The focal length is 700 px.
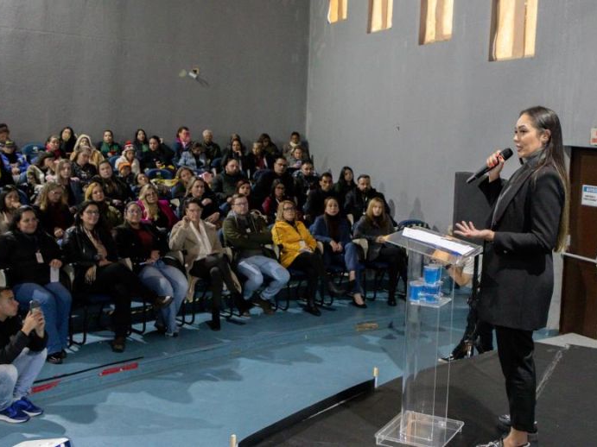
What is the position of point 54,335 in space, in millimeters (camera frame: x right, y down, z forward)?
(-1672, 768, 4823)

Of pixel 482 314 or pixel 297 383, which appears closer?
pixel 482 314

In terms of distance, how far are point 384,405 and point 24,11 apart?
324 inches

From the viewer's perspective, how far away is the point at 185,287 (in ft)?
18.5

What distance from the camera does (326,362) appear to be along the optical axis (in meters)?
5.46

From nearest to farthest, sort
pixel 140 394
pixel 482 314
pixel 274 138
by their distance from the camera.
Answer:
pixel 482 314 < pixel 140 394 < pixel 274 138

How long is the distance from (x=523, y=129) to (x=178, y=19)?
29.1ft

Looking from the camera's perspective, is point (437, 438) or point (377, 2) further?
point (377, 2)

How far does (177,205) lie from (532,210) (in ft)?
17.9

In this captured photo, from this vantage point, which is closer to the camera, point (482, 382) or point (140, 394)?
point (482, 382)

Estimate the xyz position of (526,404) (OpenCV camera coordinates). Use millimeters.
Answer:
(814, 646, 2514)

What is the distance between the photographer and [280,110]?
1143 cm

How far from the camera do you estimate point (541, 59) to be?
6749 mm

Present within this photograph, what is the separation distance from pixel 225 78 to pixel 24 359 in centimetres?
759

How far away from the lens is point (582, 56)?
6.24 m

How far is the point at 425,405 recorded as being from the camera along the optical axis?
2.82 m

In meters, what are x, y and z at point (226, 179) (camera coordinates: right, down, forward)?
(-0.83, -0.51, 8.13)

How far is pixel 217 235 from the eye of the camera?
6154mm

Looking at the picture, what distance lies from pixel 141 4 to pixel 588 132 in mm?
6787

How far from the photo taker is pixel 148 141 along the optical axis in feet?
33.2

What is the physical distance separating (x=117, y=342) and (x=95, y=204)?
107 cm

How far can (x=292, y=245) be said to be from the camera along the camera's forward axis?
6.51m

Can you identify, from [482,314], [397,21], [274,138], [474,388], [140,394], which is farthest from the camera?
[274,138]
